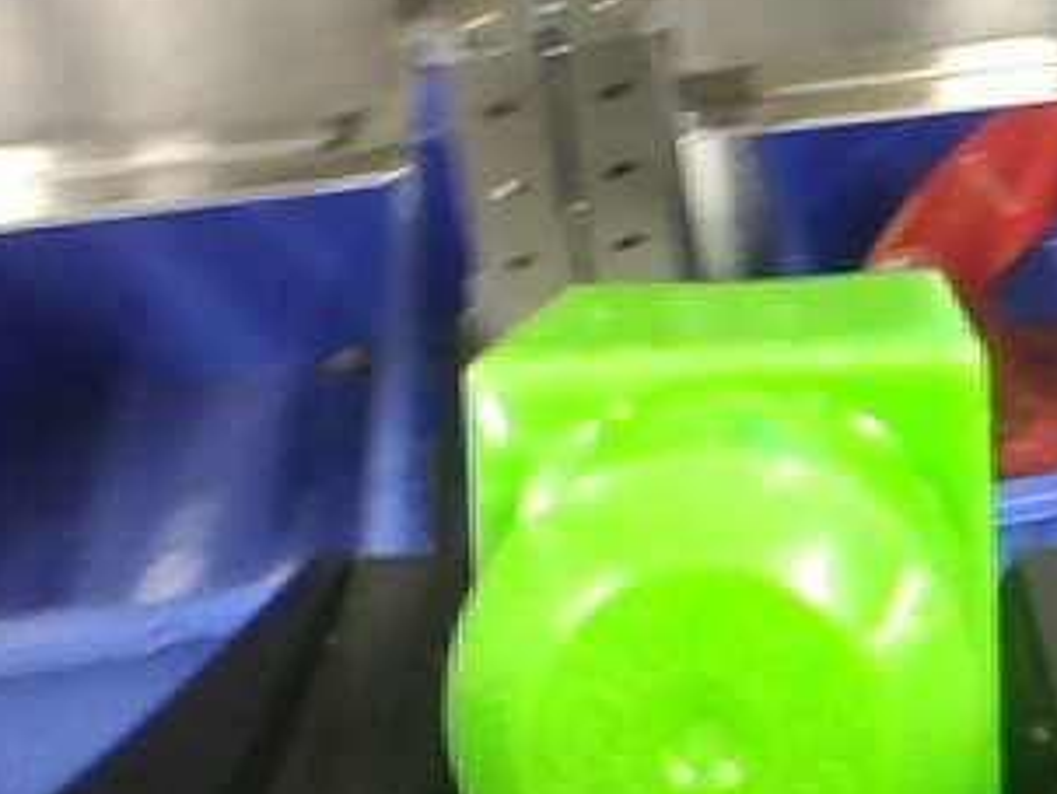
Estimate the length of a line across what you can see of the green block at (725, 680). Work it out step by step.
Actual span ≈ 3.1 cm
Opposite edges: (449, 680), (999, 680)
Apparent span = 999 - 449 = 550 px
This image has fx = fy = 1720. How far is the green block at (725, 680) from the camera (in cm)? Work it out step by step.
Distance = focal length × actual span / apparent span = 1720 × 3.1 / 550 = 9.7 cm
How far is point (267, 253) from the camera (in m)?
1.311
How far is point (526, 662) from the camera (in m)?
0.093
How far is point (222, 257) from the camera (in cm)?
131.0
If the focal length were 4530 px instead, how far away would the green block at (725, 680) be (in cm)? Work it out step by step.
Distance = focal length × actual span / apparent span = 4530 × 3.1 / 550 = 25.5 cm
